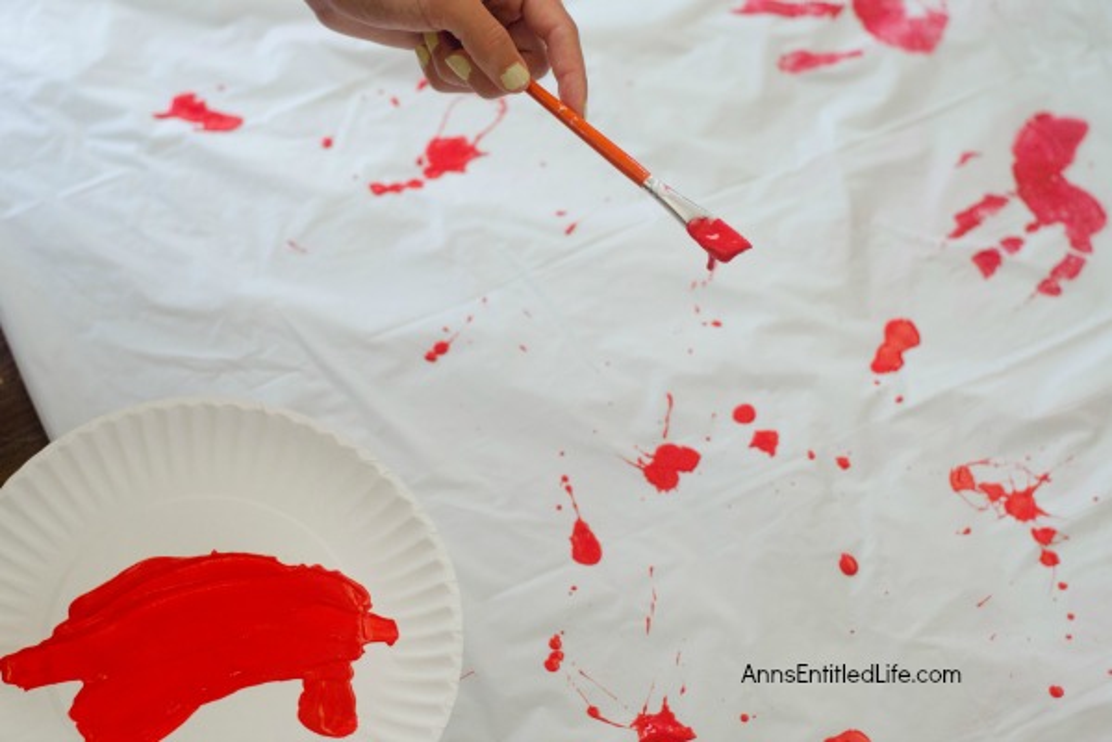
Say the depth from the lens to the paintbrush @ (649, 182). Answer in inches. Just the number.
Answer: 31.4
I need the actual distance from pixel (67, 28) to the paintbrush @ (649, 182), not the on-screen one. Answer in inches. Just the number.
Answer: 14.8
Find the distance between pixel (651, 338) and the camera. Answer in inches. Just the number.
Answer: 36.3
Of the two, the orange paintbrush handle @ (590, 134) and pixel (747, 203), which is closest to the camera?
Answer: orange paintbrush handle @ (590, 134)
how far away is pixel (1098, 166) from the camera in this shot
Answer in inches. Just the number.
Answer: 38.5
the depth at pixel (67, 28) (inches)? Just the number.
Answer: 38.8
